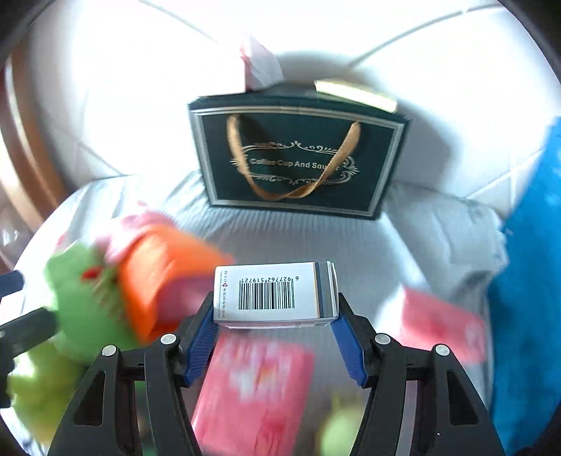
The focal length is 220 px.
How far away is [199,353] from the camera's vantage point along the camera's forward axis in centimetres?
7.6

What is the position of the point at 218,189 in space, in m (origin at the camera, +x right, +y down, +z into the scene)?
(-0.096, -0.083, 0.347)

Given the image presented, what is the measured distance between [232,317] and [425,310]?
0.541ft

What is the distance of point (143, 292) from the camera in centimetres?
16.7

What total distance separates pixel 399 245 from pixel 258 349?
258 mm

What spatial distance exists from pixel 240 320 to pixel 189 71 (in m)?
0.300

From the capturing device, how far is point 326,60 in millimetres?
265

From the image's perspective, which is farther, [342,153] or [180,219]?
[180,219]

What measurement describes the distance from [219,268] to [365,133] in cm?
24.9

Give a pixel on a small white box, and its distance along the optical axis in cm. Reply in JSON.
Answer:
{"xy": [275, 296], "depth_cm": 9.8}

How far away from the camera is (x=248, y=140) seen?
0.889 feet

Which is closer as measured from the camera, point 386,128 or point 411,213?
point 386,128

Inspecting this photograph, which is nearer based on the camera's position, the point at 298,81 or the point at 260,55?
the point at 260,55

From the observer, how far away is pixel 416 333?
0.487ft

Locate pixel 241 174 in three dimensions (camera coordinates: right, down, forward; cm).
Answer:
(-5.4, -9.9, 31.8)

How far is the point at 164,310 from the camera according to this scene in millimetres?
180

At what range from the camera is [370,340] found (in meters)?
0.073

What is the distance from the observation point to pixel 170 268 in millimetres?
167
